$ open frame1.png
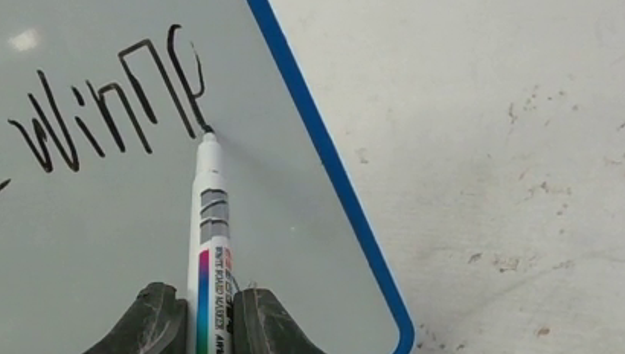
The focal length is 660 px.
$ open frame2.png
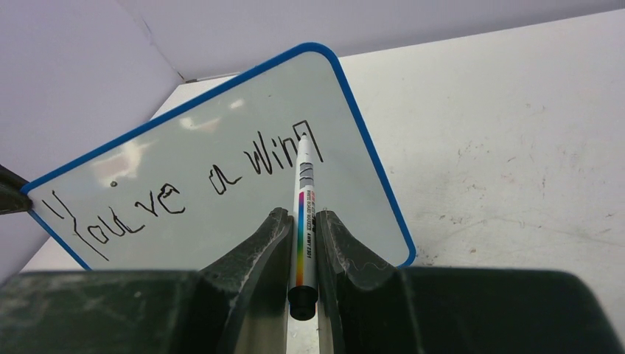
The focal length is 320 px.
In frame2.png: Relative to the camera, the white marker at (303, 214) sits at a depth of 140 millimetres.
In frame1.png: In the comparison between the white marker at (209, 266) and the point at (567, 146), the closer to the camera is the white marker at (209, 266).
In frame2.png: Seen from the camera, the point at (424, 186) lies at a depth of 360 millimetres.
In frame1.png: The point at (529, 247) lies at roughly 310 millimetres from the camera.
